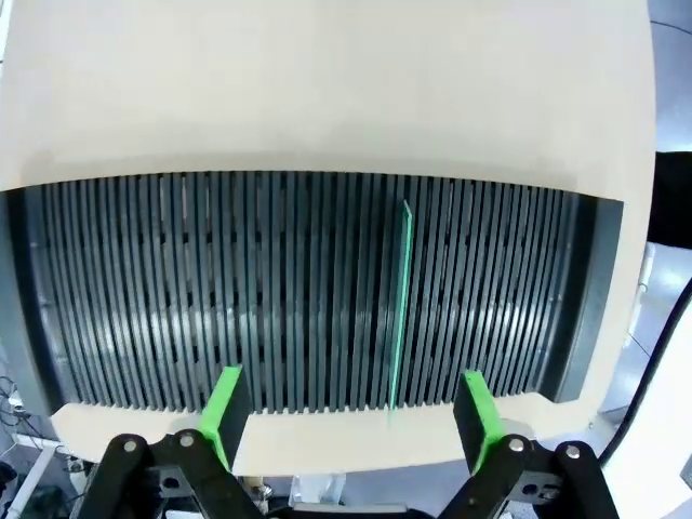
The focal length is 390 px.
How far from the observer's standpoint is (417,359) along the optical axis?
11.20 inches

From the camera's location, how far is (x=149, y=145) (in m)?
0.234

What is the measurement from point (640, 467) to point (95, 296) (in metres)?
0.801

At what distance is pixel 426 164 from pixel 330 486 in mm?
1485

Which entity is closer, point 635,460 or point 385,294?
point 385,294

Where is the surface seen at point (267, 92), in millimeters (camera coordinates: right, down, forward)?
(-52, -118, 236)

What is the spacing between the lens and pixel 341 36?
23.1cm

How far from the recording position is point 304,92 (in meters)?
0.240

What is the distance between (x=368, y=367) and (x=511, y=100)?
0.233m

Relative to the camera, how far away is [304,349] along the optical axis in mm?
273

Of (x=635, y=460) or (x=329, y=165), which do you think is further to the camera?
(x=635, y=460)

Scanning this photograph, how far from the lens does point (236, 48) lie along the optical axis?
22.4 cm

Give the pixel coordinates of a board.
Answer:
(402,304)

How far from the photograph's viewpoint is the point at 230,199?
0.766ft

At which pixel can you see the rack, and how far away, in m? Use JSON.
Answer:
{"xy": [217, 293], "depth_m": 0.247}

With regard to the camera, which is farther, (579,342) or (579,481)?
(579,342)

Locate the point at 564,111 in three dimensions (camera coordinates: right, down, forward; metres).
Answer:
(0.182, -0.131, 0.266)

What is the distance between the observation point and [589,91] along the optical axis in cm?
26.4
